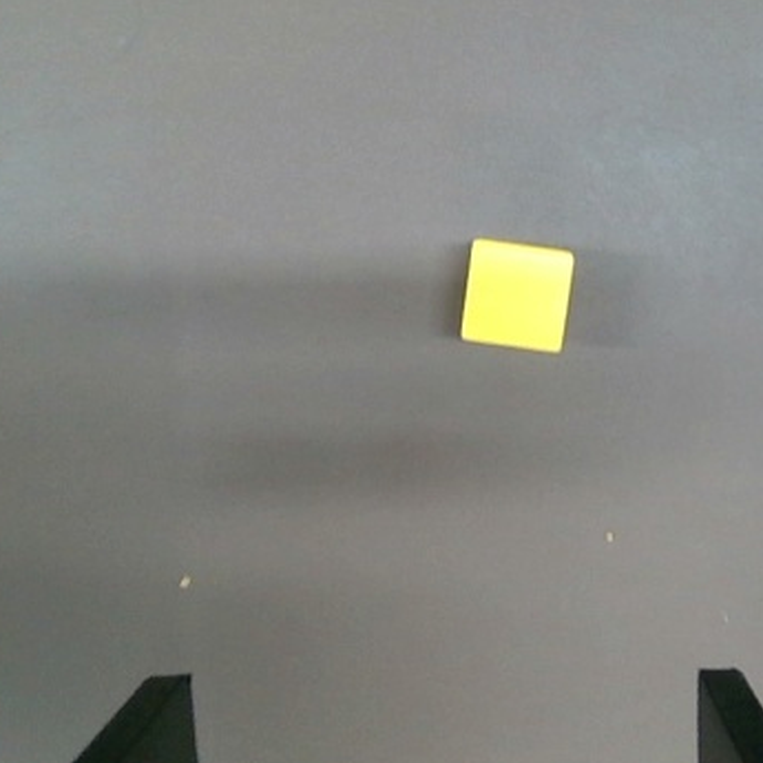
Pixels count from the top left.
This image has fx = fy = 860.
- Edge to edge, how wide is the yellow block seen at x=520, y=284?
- approximately 1.9 inches
